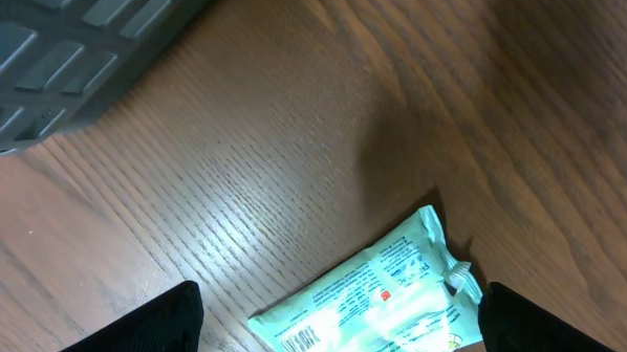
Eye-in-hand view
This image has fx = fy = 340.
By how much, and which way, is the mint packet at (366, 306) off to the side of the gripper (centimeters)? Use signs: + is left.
-1.7
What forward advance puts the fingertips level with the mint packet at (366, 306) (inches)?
2.9
